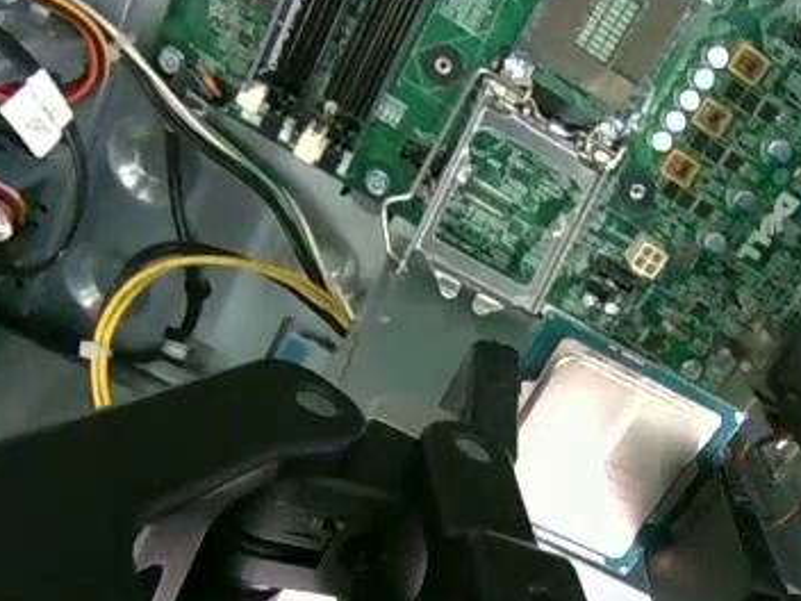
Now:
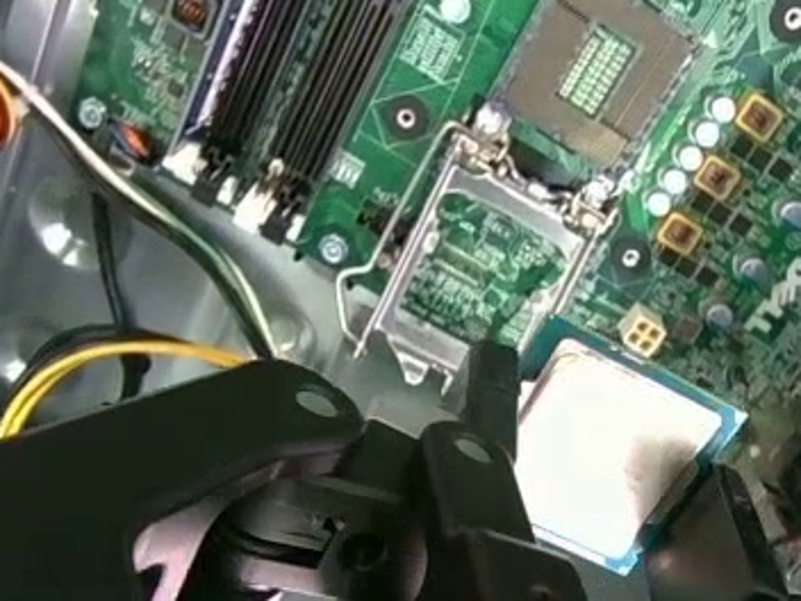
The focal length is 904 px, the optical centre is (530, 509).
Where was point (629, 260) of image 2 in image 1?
[635, 193]
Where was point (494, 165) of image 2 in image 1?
[519, 106]
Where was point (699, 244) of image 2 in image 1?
[697, 179]
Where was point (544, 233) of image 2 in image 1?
[562, 168]
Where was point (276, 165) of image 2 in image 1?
[330, 106]
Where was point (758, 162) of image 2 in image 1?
[749, 106]
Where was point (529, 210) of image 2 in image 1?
[549, 147]
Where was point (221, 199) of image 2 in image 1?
[281, 137]
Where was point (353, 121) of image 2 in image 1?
[397, 68]
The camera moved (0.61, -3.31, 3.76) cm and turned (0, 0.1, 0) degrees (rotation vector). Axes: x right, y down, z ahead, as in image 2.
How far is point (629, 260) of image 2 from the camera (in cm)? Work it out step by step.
Match in image 1: (635, 193)
Lens distortion: small
With the camera's turn undone = (635, 193) rotated by (0, -0.1, 0) degrees = (633, 193)
Disparity in y = 193 - 260 = -67 px
Pixels from centre = 193 - 509 = -316 px
Depth = (focal length * move down - pixels from centre * move ahead) / disparity = (904 * (-3.31) - (-316) * 3.76) / (-67) = (-2992.24 - (-1188.16)) / (-67) = -1804.08 / (-67) = 26.9 cm
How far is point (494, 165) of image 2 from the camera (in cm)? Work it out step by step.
Match in image 1: (519, 106)
Lens distortion: small
With the camera's turn undone = (519, 106) rotated by (0, -0.1, 0) degrees = (517, 106)
Disparity in y = 106 - 165 = -59 px
Pixels from centre = 106 - 509 = -403 px
Depth = (focal length * move down - pixels from centre * move ahead) / disparity = (904 * (-3.31) - (-403) * 3.76) / (-59) = (-2992.24 - (-1515.28)) / (-59) = -1476.96 / (-59) = 25.0 cm
